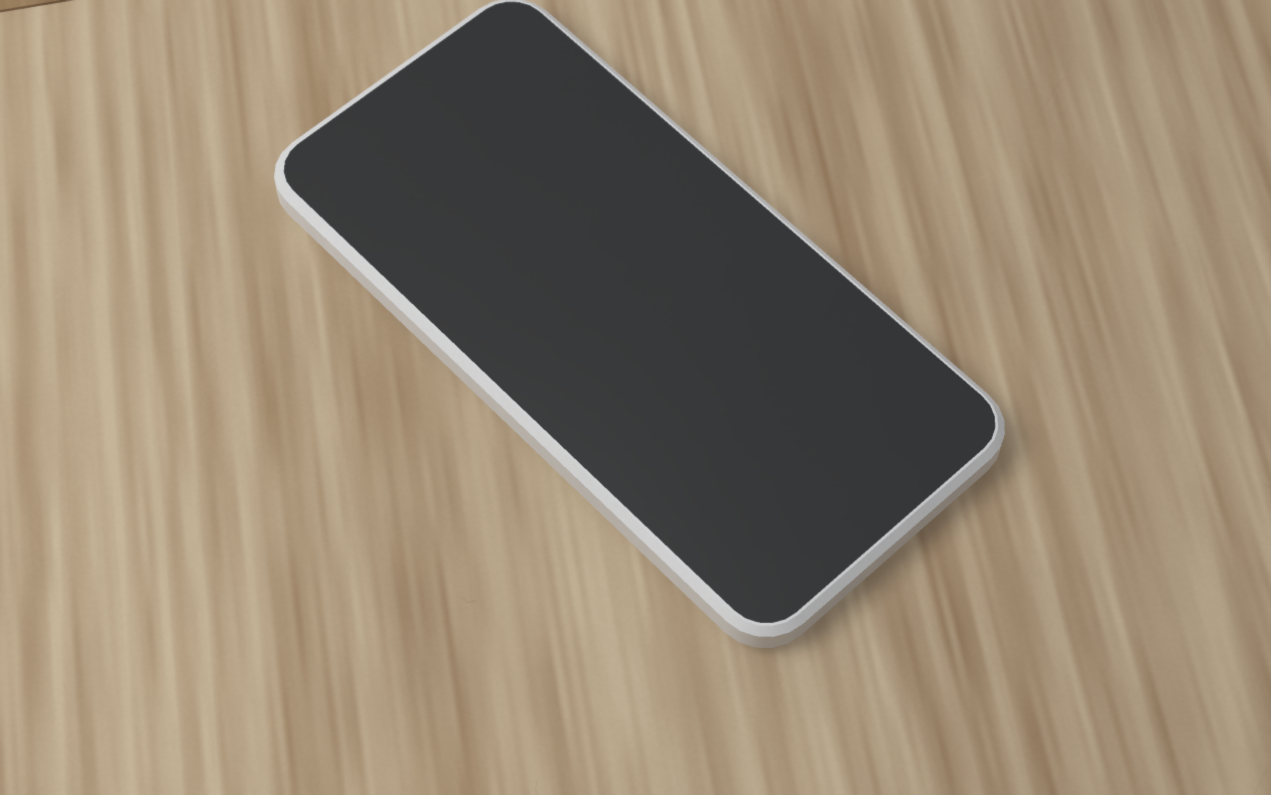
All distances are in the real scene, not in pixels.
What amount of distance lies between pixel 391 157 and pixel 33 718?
13.4 centimetres

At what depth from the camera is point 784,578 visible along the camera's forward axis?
1.594 ft

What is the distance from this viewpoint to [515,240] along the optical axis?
0.52 meters

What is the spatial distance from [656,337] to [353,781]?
4.14 inches

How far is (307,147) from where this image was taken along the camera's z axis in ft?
1.75

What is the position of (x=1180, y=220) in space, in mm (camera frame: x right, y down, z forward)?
(112, -36, 537)

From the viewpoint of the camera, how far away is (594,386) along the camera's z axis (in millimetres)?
506

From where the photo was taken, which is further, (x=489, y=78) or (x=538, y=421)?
(x=489, y=78)

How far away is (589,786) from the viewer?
473 millimetres

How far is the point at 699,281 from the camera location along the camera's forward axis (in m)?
0.52

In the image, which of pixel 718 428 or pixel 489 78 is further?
pixel 489 78

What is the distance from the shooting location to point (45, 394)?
51.2 cm

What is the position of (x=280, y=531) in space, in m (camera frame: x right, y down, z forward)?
(-0.067, 0.025, 0.498)

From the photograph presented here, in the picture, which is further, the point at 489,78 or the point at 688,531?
the point at 489,78

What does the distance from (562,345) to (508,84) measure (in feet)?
0.21

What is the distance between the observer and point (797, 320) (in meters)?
0.51

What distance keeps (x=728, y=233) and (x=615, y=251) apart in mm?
23
